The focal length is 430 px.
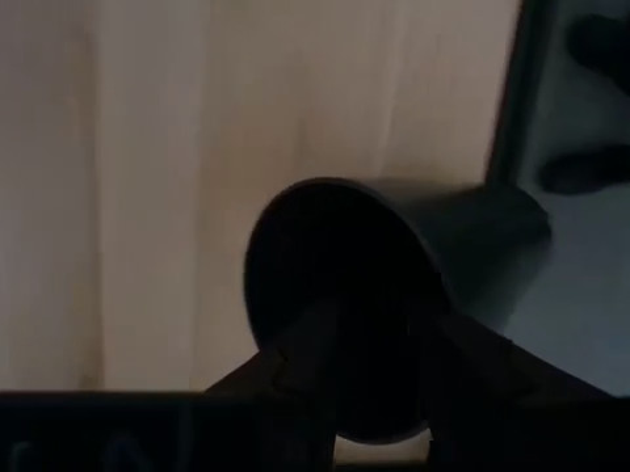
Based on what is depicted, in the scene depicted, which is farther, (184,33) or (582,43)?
(582,43)

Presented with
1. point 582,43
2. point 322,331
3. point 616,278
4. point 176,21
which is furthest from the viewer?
point 616,278

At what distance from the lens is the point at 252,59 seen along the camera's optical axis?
0.209 meters

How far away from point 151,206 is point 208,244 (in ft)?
0.111

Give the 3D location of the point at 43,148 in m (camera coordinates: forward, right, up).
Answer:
(0.208, -0.128, 0.041)

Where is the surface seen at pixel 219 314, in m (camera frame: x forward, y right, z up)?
(0.241, -0.053, -0.044)

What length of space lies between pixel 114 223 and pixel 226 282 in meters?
0.064

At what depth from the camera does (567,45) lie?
0.223m

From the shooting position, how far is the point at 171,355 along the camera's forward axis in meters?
0.244

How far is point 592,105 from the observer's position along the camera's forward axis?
23.2 centimetres

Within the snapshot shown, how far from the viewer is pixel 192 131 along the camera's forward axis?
0.214 metres

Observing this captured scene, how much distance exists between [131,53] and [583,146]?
246mm

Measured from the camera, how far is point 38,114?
0.668 ft

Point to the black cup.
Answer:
(492, 236)

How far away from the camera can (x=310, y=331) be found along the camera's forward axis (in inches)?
3.12

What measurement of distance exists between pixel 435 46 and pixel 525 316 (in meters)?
0.172

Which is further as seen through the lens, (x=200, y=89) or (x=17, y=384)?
(x=17, y=384)

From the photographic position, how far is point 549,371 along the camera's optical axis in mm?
63
